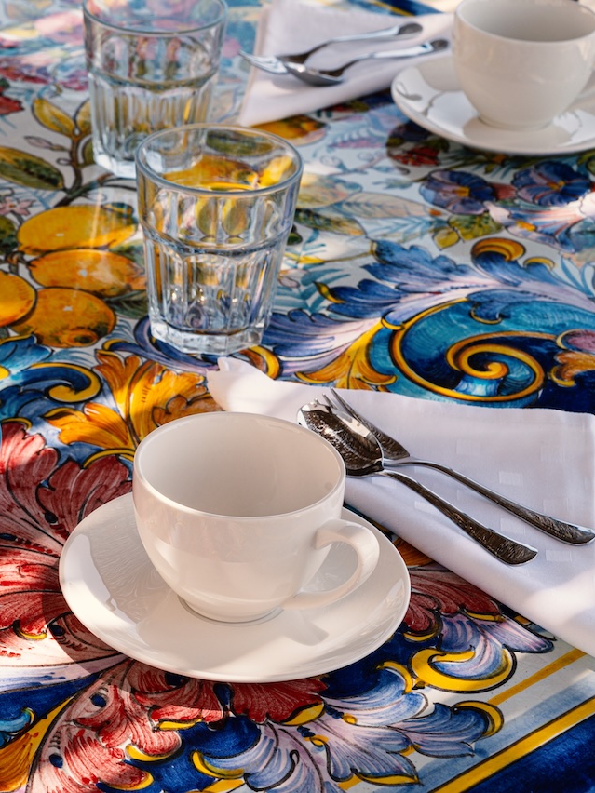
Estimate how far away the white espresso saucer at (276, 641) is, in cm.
99.7
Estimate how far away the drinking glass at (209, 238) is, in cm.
118.9
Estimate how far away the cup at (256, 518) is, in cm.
97.5
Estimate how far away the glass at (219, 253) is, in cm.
118.9
